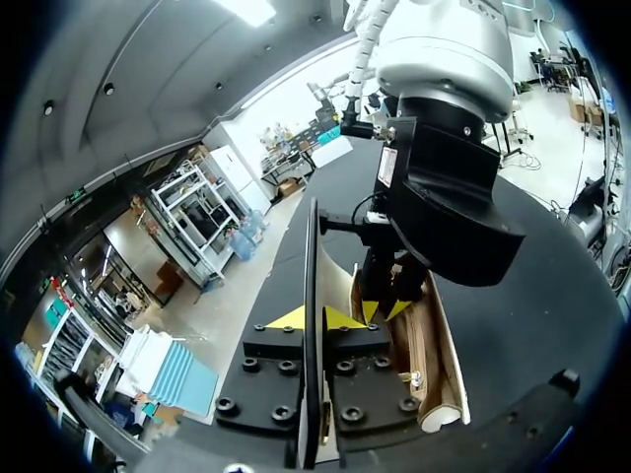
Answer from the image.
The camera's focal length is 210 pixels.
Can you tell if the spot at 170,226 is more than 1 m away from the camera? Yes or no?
yes
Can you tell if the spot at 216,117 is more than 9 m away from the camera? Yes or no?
no
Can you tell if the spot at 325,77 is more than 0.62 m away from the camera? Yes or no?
yes
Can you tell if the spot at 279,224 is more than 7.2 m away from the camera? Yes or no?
no
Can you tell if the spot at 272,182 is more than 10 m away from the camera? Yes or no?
no
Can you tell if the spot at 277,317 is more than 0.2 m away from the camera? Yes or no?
yes
